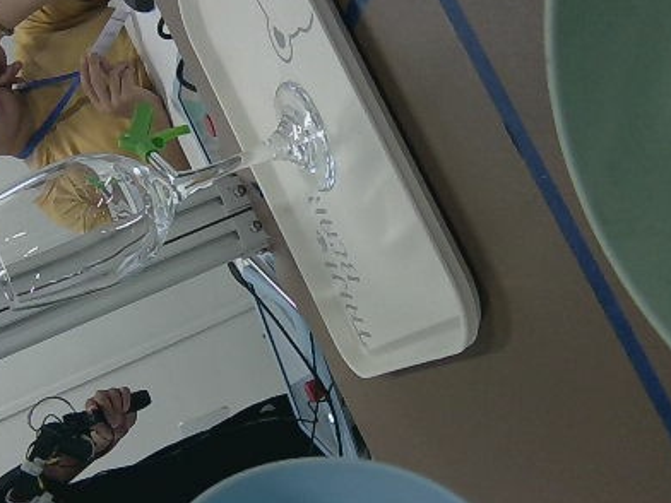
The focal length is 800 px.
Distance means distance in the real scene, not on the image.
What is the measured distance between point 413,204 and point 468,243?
0.030m

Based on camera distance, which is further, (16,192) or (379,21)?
(16,192)

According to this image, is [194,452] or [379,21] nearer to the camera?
[379,21]

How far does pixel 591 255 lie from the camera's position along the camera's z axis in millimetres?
283

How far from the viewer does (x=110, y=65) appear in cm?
135.3

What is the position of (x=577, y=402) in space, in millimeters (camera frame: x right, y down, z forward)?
(98, 62, 330)

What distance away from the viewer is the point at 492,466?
436mm

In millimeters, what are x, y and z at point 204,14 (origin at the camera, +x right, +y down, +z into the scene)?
(-94, -171, 571)

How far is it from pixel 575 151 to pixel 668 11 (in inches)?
1.27

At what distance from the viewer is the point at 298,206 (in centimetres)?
55.4

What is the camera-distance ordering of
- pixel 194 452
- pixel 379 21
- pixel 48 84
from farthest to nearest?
pixel 194 452
pixel 48 84
pixel 379 21

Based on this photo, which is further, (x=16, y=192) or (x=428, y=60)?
(x=16, y=192)

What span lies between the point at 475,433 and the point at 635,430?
5.74 inches

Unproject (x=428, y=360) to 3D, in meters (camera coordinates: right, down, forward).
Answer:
(0.048, 0.057, 0.418)

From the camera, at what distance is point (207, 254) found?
0.641 metres

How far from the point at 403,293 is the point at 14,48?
1.316 m

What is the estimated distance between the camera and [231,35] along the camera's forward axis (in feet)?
1.749

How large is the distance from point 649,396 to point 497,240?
0.281 ft

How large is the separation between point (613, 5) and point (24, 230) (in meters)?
0.327

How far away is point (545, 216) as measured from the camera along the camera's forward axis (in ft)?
0.979

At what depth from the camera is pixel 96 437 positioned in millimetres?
1302

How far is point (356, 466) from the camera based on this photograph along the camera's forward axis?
0.183m

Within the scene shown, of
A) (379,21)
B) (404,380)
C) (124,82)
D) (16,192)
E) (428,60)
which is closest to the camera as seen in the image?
(428,60)
